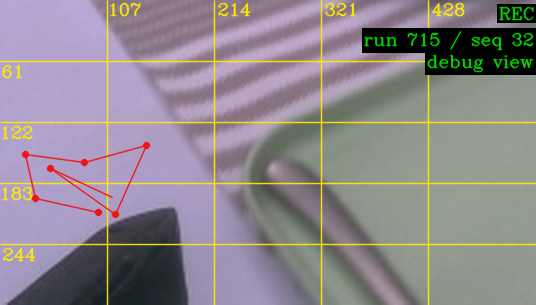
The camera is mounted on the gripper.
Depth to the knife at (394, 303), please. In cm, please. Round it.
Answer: 18 centimetres
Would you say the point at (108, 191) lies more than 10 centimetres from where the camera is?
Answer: Yep
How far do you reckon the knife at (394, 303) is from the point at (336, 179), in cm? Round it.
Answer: 6 centimetres
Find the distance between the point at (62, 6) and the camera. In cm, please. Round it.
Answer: 33 centimetres
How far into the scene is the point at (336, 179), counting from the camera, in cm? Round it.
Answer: 22 centimetres
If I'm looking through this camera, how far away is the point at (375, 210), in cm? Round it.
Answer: 20 centimetres
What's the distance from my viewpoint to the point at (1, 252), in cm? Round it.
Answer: 21 centimetres
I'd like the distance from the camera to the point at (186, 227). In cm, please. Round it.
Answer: 21 centimetres
